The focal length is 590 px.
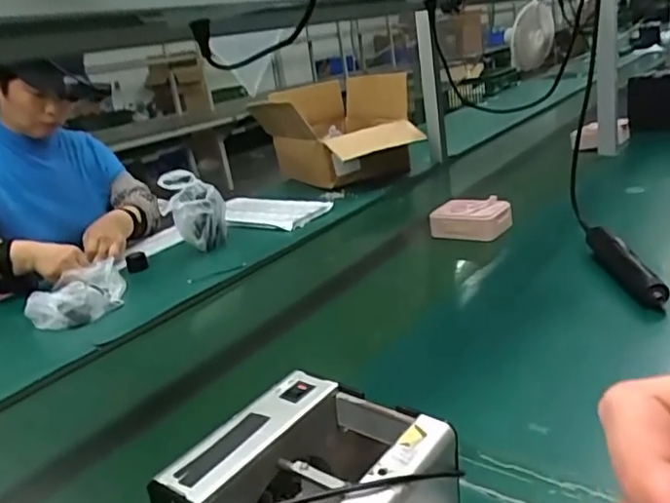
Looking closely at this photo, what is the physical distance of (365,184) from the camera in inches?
62.07

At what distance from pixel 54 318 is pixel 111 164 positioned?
555mm

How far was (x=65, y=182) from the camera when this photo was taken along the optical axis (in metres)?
1.297

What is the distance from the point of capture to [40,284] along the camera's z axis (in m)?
1.107

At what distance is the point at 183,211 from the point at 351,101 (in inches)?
34.26

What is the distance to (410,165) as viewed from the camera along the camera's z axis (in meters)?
1.564

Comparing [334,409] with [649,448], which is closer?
[649,448]

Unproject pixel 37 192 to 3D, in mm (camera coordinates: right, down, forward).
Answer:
(-630, -125, 1259)

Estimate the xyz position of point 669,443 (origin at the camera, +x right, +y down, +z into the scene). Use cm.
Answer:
(8.8, 5.0, 15.7)

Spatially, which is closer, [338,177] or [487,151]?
[338,177]

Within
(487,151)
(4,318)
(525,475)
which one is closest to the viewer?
(525,475)

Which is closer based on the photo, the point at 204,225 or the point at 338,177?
the point at 204,225

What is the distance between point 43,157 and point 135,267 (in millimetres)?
339

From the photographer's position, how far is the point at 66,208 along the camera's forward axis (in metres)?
1.303

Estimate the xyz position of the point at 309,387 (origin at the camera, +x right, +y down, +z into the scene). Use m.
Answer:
(-0.017, 0.089, 0.388)

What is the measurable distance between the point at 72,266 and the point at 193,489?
864 millimetres

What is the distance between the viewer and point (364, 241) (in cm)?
132.6

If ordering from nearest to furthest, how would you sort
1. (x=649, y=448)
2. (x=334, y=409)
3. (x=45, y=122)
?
(x=649, y=448), (x=334, y=409), (x=45, y=122)

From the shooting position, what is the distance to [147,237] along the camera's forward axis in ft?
4.513

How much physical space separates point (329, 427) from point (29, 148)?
109.7 cm

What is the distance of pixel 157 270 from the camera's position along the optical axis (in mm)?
1151

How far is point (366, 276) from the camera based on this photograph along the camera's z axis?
37.77 inches

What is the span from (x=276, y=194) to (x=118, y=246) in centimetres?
39.3
